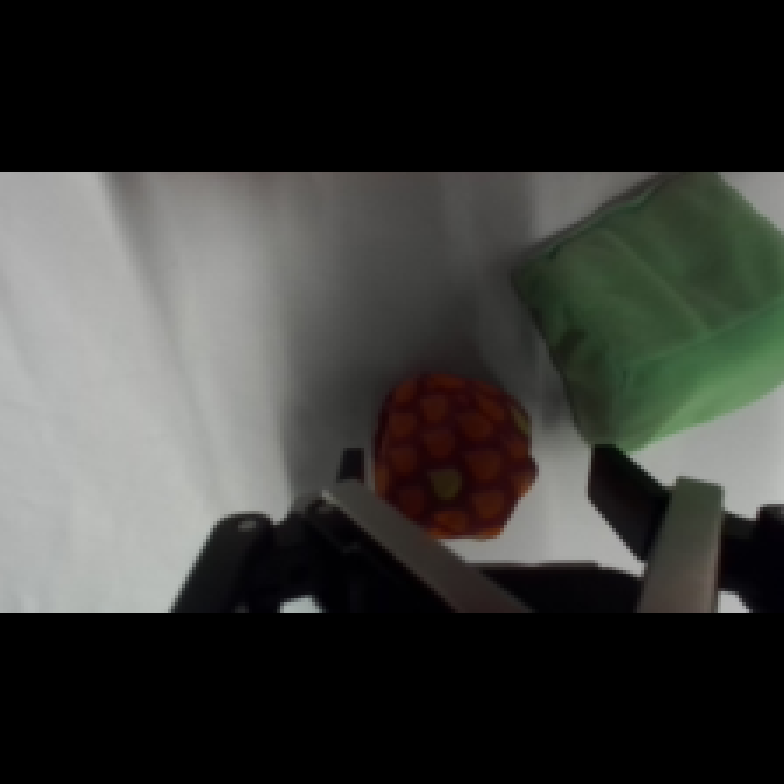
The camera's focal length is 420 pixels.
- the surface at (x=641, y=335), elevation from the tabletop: 3.7 centimetres
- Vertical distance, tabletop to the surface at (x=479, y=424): 4.1 centimetres
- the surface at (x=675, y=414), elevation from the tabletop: 3.4 centimetres
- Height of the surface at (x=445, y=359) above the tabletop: 0.0 centimetres
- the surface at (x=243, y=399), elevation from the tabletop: 0.0 centimetres
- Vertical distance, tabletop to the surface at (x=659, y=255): 2.0 centimetres
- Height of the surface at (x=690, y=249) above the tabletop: 2.2 centimetres
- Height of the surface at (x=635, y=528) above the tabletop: 7.8 centimetres
